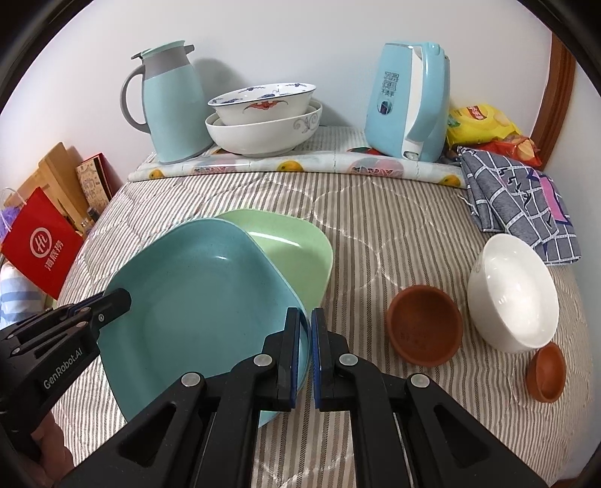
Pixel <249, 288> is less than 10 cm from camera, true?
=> No
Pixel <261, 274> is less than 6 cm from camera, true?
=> No
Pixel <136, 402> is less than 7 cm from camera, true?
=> No
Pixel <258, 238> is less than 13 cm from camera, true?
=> No
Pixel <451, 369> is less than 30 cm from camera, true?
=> Yes
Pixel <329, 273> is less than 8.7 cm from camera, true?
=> No
